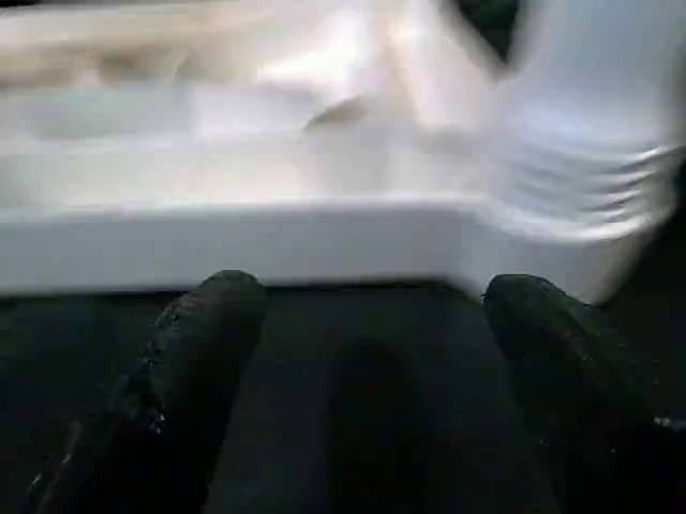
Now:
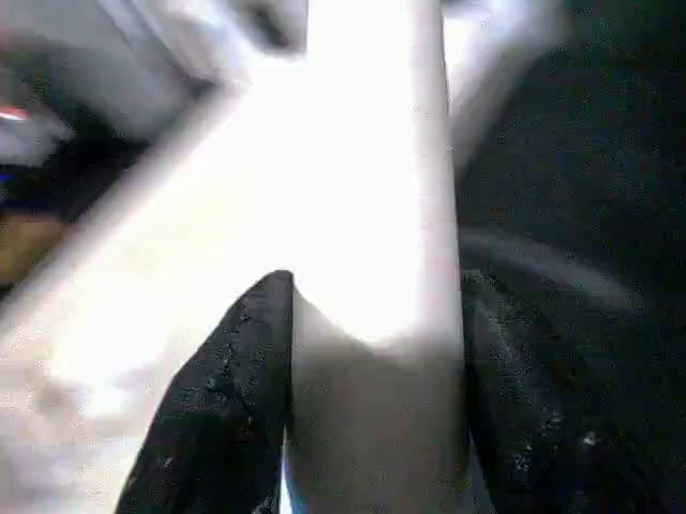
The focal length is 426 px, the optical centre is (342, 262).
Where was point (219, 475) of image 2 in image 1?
on the gripper
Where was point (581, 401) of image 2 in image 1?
on the gripper
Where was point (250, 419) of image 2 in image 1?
on the gripper
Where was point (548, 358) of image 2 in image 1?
on the gripper
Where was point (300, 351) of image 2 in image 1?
out of view
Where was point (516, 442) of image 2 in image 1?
on the gripper
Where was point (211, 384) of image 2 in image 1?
on the gripper
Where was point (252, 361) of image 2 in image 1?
on the gripper
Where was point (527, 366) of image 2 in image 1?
on the gripper
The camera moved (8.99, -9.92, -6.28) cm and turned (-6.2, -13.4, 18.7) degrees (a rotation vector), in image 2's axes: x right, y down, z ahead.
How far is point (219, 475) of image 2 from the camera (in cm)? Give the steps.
Match in image 1: it moves with the camera, so can't triangulate
Depth: about 6.0 cm
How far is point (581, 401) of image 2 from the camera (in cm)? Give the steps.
Match in image 1: it moves with the camera, so can't triangulate
Depth: about 6.5 cm
